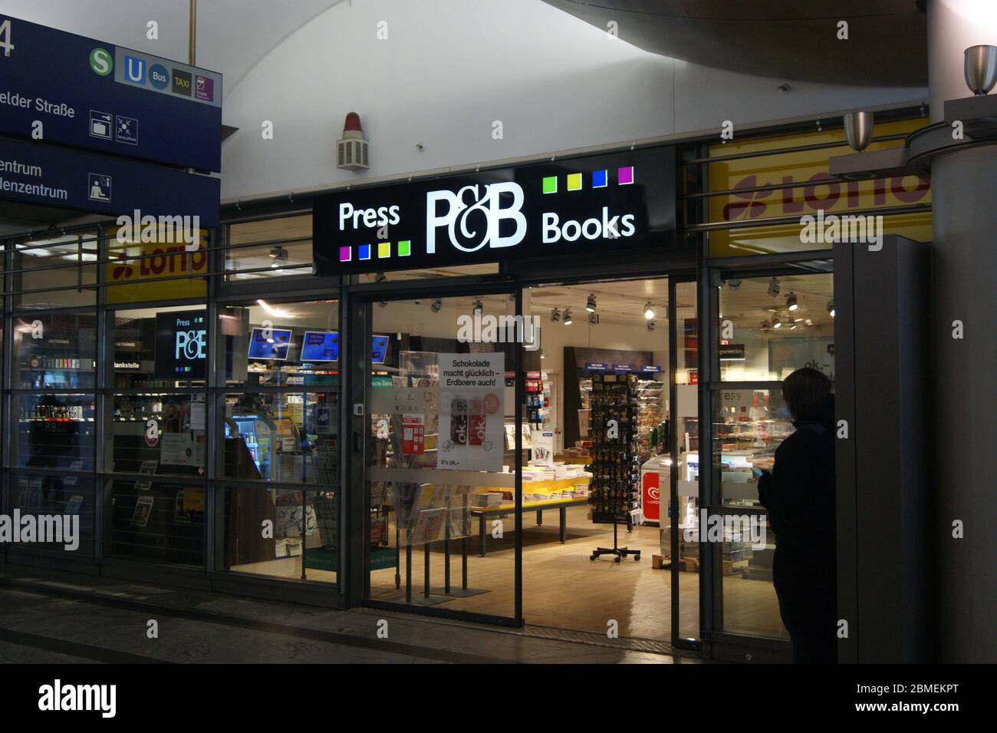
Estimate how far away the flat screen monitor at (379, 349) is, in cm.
735.2
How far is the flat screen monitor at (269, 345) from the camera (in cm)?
779.7
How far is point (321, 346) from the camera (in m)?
7.53
